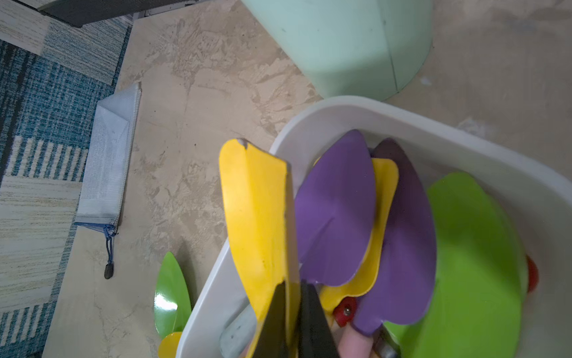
### Is pixel (x=220, y=66) more in the foreground than pixel (x=464, y=56)?
No.

### farther from camera: pixel (x=26, y=161) or pixel (x=336, y=268)?
Pixel (x=26, y=161).

### Estimate the distance from the camera to pixel (x=182, y=146).
Roughly 32.1 cm.

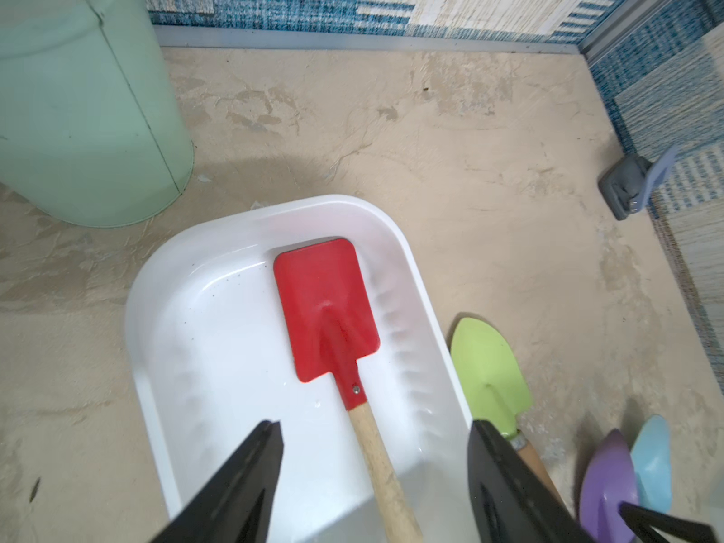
### Is the box at (x=192, y=358) more in the foreground than pixel (x=538, y=19)?
Yes.

### farther from camera: pixel (x=109, y=68) or pixel (x=578, y=163)?
Pixel (x=578, y=163).

### Estimate the distance from the camera to pixel (x=254, y=165).
Roughly 25.2 cm.

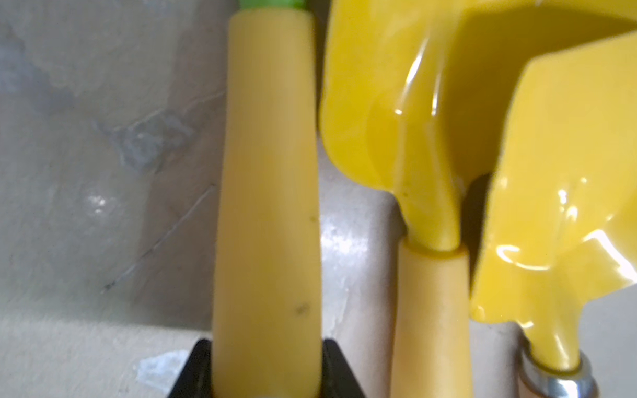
### Is pixel (x=162, y=268) more in the foreground than pixel (x=142, y=81)?
No.

### Estimate the distance from the camera to pixel (x=503, y=163).
Roughly 8.5 cm.

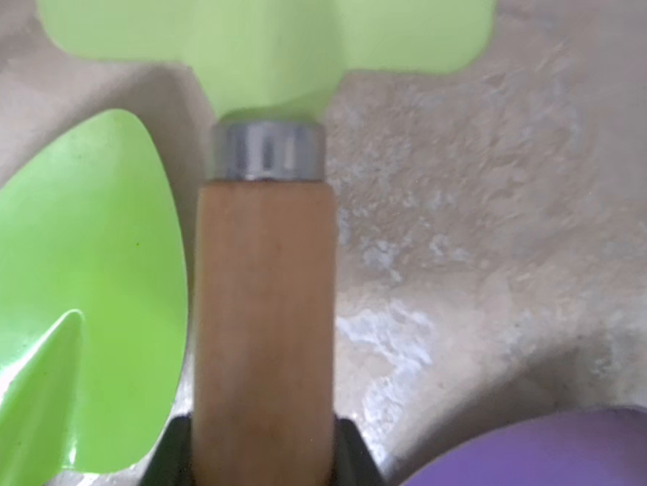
### Is pixel (x=617, y=352) more in the foreground than pixel (x=91, y=354)?
No.

### Estimate the distance from the camera to the bright green shovel at (x=67, y=312).
Roughly 14.5 cm.

